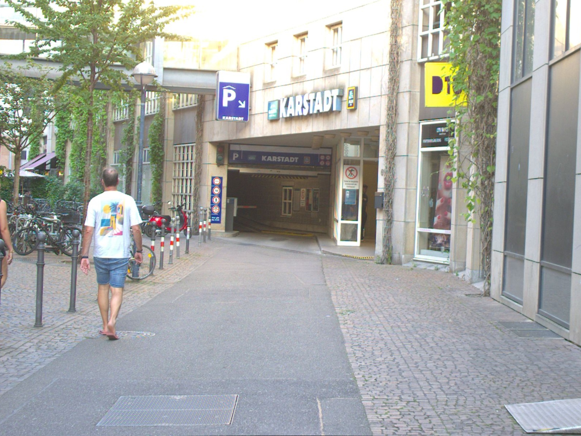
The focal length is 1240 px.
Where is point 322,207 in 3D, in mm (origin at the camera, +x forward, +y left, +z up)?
(47052, -1209, 388)

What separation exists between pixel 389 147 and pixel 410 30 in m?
6.91

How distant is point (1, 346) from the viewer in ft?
39.7

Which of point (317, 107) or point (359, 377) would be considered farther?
point (317, 107)

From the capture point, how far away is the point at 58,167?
71327 millimetres

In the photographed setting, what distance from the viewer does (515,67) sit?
726 inches

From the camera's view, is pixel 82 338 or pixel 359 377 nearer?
pixel 359 377

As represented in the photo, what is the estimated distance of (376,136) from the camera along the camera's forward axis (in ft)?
116

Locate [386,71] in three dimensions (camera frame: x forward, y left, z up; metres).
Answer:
(30.08, -2.31, 3.53)

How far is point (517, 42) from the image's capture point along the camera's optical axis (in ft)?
60.6

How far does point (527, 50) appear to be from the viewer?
17.8 meters

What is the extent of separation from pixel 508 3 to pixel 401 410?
11627 millimetres

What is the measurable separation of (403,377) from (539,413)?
1873mm

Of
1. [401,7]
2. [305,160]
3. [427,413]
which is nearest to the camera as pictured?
[427,413]

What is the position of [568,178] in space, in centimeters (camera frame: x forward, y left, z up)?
(1439, -321, 45)

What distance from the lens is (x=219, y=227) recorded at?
38.1m

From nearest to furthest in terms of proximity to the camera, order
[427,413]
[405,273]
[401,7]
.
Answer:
[427,413]
[405,273]
[401,7]

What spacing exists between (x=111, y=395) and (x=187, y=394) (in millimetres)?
589

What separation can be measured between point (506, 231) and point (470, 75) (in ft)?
16.4

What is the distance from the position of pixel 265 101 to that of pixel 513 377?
2838 cm

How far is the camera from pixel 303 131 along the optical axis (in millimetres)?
35250

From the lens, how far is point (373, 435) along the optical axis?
7956 mm
